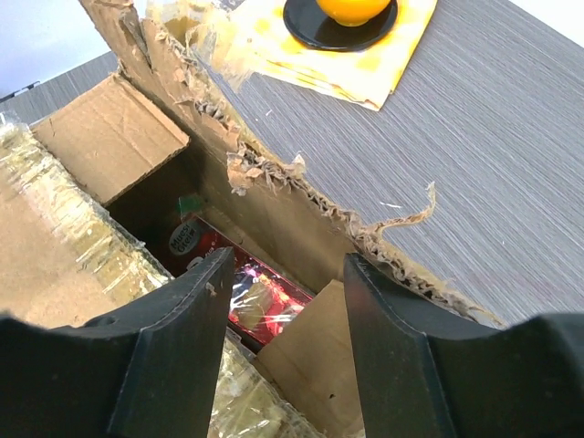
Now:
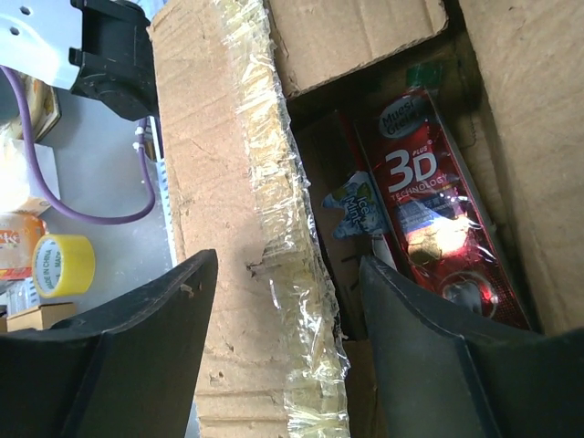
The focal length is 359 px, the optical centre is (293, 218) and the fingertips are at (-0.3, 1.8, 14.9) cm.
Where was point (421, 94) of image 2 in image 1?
[191, 217]
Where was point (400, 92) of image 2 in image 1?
[176, 222]
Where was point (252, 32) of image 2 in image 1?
[48, 175]
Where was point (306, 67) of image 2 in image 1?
[104, 187]
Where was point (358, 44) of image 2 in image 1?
[139, 162]
